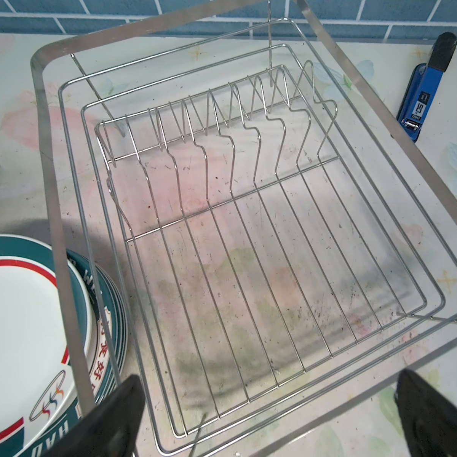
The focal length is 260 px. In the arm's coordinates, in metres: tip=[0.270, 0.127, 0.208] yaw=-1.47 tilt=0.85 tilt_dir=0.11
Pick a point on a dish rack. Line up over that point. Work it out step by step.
Dish rack: at (277, 250)
Going straight down, the gripper lands at: (266, 362)
Error right in the image ≈ 0.015 m
Error up in the image ≈ 0.118 m
Image right, in the arm's axes = (cos(yaw), sin(yaw)) = (cos(-1.47), sin(-1.47)) = (0.101, -0.995)
Image up, in the arm's axes = (-sin(yaw), cos(yaw)) = (0.995, 0.101)
Move = error right · image right + error up · image up = 0.015 · (0.101, -0.995) + 0.118 · (0.995, 0.101) = (0.119, -0.003) m
Target = tip + move = (0.270, 0.127) + (0.119, -0.003) = (0.389, 0.124) m
Length of the move = √(0.119² + (-0.003)²) = 0.119 m
Lined up before the move (within 0.02 m)? 0.119 ≥ 0.02, so no
